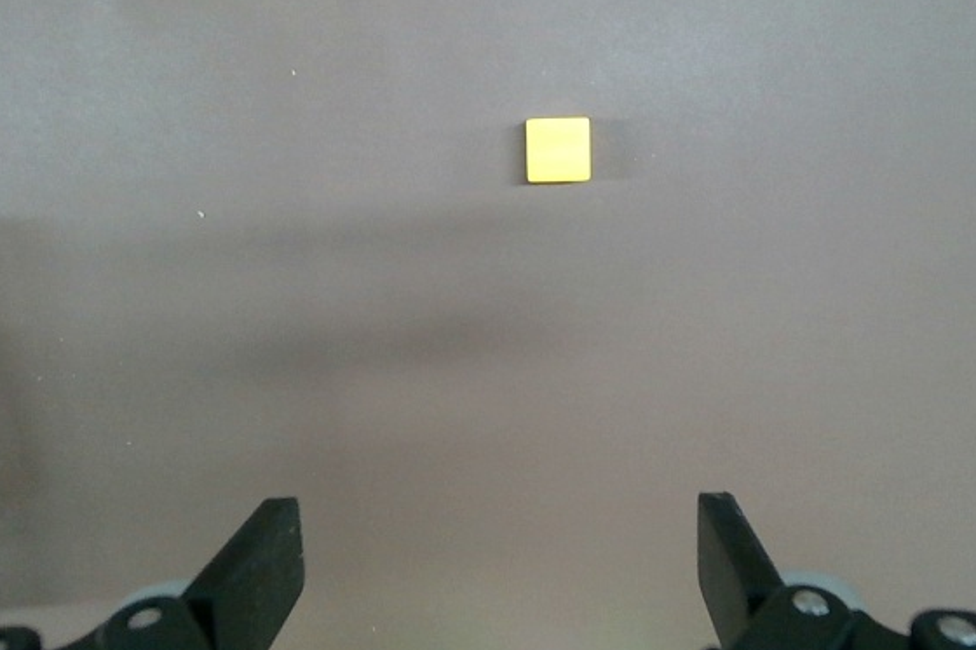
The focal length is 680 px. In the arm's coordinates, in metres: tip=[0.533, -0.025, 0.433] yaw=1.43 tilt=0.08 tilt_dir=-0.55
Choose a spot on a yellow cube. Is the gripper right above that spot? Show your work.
Yellow cube: pixel (558, 143)
Spot straight below the gripper: (543, 234)
Gap right in the image ≈ 0.013 m
Gap up in the image ≈ 0.079 m
Image right, in the arm's axes = (cos(yaw), sin(yaw)) = (cos(1.43), sin(1.43)) = (0.140, 0.990)
Image up, in the arm's axes = (-sin(yaw), cos(yaw)) = (-0.990, 0.140)
Move = gap right × image right + gap up × image up = 0.013 × (0.140, 0.990) + 0.079 × (-0.990, 0.140) = (-0.076, 0.024) m
Goal = tip + move = (0.533, -0.025) + (-0.076, 0.024) = (0.457, -0.001) m
Length of the move = √((-0.076)² + 0.024²) = 0.080 m
Lined up (within 0.02 m)? 0.080 ≥ 0.02, so no
